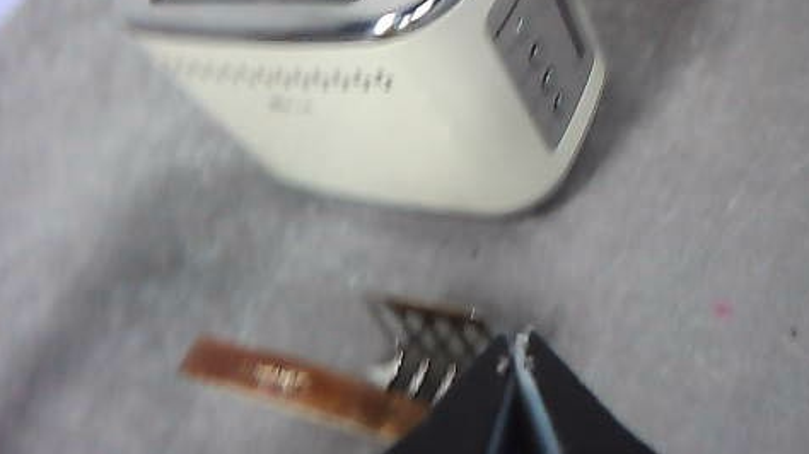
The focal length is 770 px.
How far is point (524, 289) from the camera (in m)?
0.455
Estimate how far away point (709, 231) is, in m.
0.435
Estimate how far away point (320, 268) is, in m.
0.519
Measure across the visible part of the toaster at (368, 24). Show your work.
Physical size ≈ 26.3 cm
Edges: (127, 24), (589, 24)
Size in pixels = 589 − 127 = 462 px
